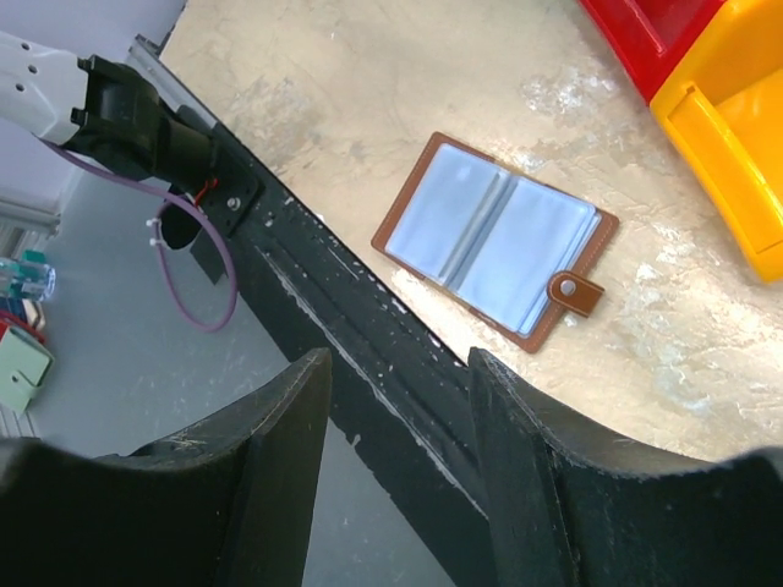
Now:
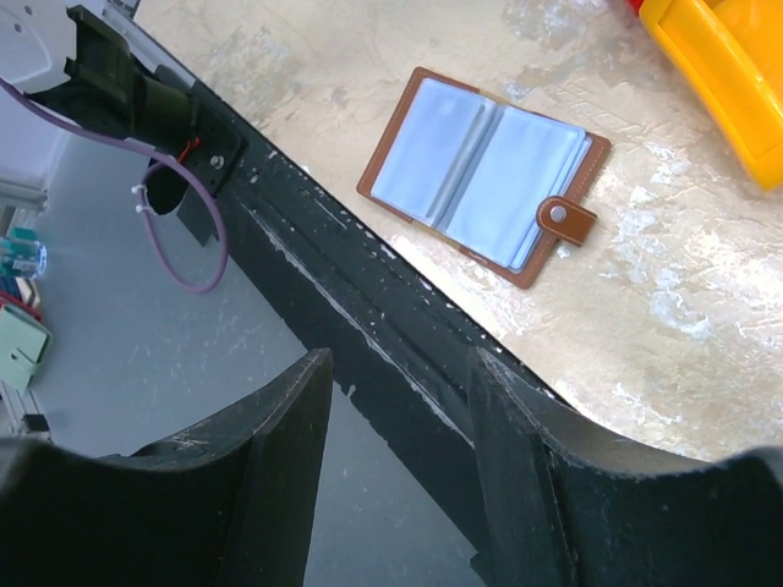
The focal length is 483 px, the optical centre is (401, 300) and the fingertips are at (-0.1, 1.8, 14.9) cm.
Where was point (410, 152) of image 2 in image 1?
[425, 212]
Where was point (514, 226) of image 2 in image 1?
[524, 293]
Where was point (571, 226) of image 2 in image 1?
[580, 299]
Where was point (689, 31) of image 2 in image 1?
[695, 128]
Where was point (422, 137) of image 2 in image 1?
[438, 199]
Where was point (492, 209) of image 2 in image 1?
[503, 275]
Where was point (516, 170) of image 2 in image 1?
[528, 239]
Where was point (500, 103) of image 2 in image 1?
[515, 173]
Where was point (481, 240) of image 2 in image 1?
[491, 303]
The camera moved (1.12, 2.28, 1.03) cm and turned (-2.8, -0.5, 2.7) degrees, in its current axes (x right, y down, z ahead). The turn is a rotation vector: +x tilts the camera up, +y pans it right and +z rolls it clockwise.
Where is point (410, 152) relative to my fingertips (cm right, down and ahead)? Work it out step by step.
Same point in image 1: (425, 212)
Lens distortion: small
Corrected for the turn = (425, 212) rotated by (2.8, 0.5, -2.7) degrees = (425, 186)
Disparity in y = 186 - 152 = 34 px
Pixels from centre = 186 - 300 = -114 px
Depth = (focal length * move down - pixels from centre * move ahead) / disparity = (483 * 2.28 - (-114) * 1.03) / 34 = (1101.24 - (-117.42)) / 34 = 1218.66 / 34 = 35.8 cm
Right of the camera = (x - centre x) * depth / focal length = (410 - 401) * 35.8 / 483 = 0.7 cm
Down from the camera = (y - centre y) * depth / focal length = (152 - 300) * 35.8 / 483 = -11.0 cm
From the fingertips = (right, down, depth) - fingertips = (0.7, -11.0, 35.8) - (-0.1, 1.8, 14.9) = (0.8, -12.8, 20.9) cm
Between the fingers? no
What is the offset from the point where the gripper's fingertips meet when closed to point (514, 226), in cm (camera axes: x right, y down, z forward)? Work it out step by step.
Same point in image 1: (524, 293)
Lens distortion: small
Corrected for the turn = (524, 293) rotated by (2.8, 0.5, -2.7) degrees = (528, 263)
Disparity in y = 263 - 226 = 37 px
Pixels from centre = 263 - 300 = -37 px
Depth = (focal length * move down - pixels from centre * move ahead) / disparity = (483 * 2.28 - (-37) * 1.03) / 37 = (1101.24 - (-38.11)) / 37 = 1139.35 / 37 = 30.8 cm
Right of the camera = (x - centre x) * depth / focal length = (514 - 401) * 30.8 / 483 = 7.2 cm
Down from the camera = (y - centre y) * depth / focal length = (226 - 300) * 30.8 / 483 = -4.7 cm
From the fingertips = (right, down, depth) - fingertips = (7.2, -4.7, 30.8) - (-0.1, 1.8, 14.9) = (7.3, -6.5, 15.9) cm
Between the fingers? no
